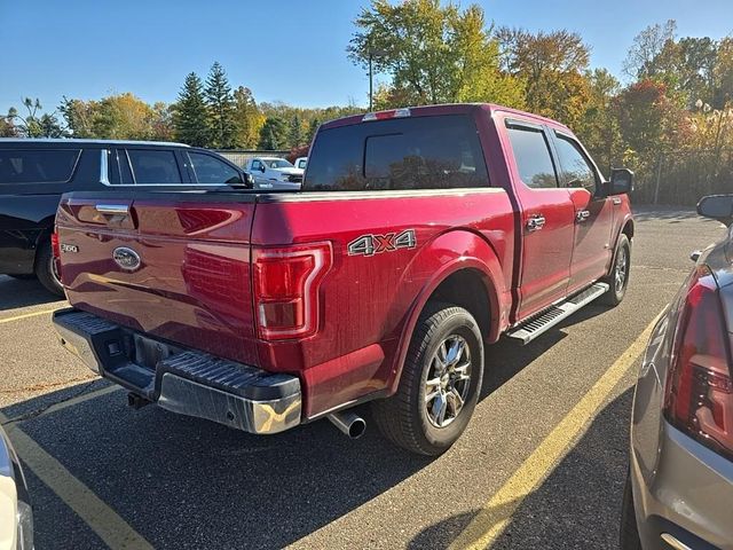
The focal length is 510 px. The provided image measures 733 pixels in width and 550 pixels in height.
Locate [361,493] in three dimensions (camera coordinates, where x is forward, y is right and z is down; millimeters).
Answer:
(2621, -26, 1118)

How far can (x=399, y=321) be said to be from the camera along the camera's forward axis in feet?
8.12

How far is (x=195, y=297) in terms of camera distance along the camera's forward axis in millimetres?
2281

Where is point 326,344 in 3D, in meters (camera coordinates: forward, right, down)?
(2.15, -0.17, 0.29)

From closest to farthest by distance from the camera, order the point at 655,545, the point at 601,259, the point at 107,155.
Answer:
the point at 655,545 → the point at 601,259 → the point at 107,155

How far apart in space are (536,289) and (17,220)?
5846 millimetres

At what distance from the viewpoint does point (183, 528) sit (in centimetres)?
236

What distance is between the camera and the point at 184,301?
2346 millimetres

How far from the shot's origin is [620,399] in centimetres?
355

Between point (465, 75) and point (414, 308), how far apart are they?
28.6 meters

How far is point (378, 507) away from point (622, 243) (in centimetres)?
458

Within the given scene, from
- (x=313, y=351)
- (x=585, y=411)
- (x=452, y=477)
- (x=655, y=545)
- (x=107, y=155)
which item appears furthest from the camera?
(x=107, y=155)

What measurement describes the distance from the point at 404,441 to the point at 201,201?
1599 millimetres

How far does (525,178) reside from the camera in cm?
366

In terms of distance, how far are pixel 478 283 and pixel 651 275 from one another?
5631 millimetres

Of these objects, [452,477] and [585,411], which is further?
[585,411]

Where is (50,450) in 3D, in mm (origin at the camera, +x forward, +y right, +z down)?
(3027, -1867, 1040)

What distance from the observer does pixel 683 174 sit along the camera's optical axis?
60.5 feet

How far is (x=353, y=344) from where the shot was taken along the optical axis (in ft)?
7.45

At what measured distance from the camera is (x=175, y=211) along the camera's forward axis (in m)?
2.25

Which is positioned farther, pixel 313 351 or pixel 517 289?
pixel 517 289

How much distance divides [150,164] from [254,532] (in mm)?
6135

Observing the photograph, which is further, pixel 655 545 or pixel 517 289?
pixel 517 289
